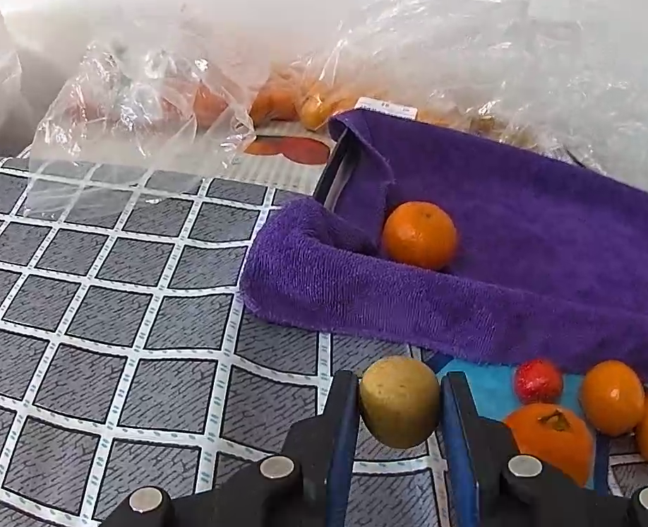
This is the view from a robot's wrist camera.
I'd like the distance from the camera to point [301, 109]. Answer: ~38.9cm.
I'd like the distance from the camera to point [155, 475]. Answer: ~13.1cm.
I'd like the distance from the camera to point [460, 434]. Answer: ~8.4cm.
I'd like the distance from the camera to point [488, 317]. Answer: ~17.9cm.
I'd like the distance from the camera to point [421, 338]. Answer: ~19.0cm.
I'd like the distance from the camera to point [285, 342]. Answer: ~18.9cm.
